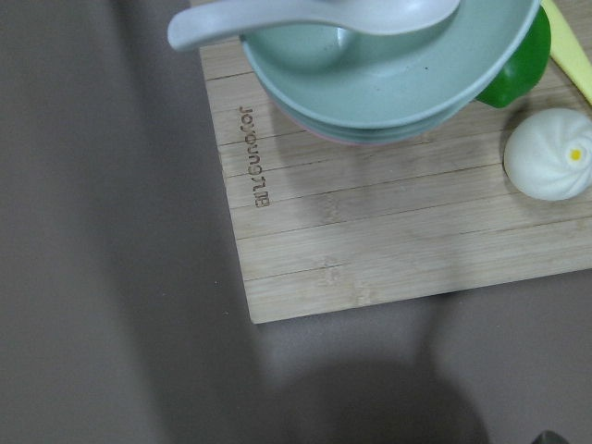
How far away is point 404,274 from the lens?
0.31 metres

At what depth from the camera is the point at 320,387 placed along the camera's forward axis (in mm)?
336

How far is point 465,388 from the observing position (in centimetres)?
33.4

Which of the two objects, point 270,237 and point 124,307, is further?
point 124,307

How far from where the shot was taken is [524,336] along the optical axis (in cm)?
32.9

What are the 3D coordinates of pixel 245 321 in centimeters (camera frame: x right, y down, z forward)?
(-4.0, 7.8, 33.1)

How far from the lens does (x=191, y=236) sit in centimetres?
32.3

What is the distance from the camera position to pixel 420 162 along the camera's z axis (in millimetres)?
300

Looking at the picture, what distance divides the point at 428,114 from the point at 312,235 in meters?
0.14

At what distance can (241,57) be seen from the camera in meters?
0.29

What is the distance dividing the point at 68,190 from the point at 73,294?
8.1cm

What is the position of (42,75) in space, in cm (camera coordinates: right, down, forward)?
(-18.6, -10.6, 31.1)

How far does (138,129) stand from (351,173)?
160 millimetres

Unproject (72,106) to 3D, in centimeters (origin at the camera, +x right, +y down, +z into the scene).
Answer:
(-16.5, -8.4, 31.4)

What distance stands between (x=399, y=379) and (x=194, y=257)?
18.5 cm

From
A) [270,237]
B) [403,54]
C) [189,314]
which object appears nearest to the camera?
[403,54]

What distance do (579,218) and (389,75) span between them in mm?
183

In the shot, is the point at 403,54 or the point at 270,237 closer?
the point at 403,54

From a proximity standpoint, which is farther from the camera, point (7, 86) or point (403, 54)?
point (7, 86)

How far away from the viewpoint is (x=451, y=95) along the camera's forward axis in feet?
0.59

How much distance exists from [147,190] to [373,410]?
244 mm

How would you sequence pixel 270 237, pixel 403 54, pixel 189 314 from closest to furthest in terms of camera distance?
1. pixel 403 54
2. pixel 270 237
3. pixel 189 314

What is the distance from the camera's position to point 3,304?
33.2 cm
